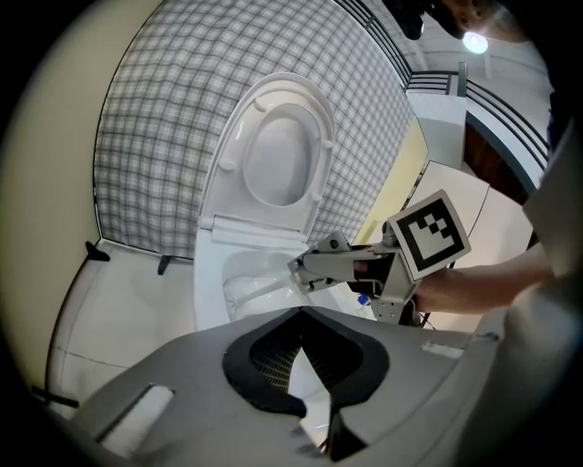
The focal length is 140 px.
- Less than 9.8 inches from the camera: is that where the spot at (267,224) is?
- no
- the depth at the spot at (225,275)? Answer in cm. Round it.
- Somewhere near 31 centimeters.
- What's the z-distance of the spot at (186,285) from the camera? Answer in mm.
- It's about 581 millimeters away.
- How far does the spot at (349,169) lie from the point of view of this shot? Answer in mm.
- The camera is 816 millimeters from the spot at (349,169).
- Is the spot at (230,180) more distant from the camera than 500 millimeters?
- no
